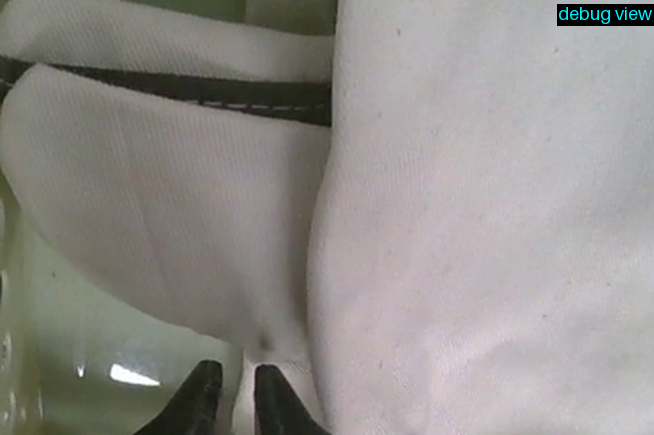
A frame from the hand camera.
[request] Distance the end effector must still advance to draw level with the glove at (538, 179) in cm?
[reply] about 2.1 cm
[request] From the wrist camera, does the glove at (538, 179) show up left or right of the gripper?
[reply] right
